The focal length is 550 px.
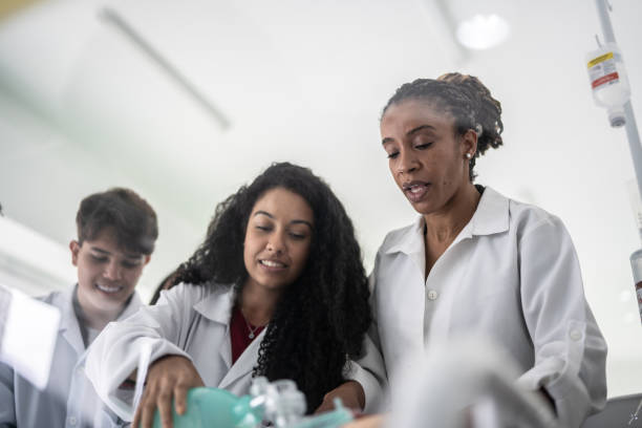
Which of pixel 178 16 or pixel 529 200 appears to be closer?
pixel 529 200

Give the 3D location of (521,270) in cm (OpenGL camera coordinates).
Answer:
(35, -10, -96)

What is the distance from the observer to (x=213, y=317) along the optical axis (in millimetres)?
1103

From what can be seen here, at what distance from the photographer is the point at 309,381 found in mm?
1012

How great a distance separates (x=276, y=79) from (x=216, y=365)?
2.64ft

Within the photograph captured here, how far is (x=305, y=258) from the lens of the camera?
1.15 metres

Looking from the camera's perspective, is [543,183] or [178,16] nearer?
[543,183]

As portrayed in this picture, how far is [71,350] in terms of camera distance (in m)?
1.18

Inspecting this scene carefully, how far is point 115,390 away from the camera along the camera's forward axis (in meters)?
0.77

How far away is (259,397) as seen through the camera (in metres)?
0.56

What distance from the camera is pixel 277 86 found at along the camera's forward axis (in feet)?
4.94

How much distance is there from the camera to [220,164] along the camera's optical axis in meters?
1.50

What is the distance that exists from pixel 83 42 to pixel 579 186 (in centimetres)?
132

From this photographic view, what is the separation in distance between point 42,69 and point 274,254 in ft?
3.05

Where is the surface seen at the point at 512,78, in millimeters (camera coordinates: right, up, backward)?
(420, 298, -1208)

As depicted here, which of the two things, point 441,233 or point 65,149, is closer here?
point 441,233

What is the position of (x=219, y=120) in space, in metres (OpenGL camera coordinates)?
(-0.28, 0.26, -1.52)

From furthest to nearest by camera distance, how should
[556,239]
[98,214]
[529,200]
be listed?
[98,214], [529,200], [556,239]

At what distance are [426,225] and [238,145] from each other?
589 millimetres

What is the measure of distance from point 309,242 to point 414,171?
0.27m

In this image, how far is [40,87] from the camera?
151cm

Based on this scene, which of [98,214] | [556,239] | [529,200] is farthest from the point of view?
[98,214]

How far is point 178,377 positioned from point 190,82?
1.04m
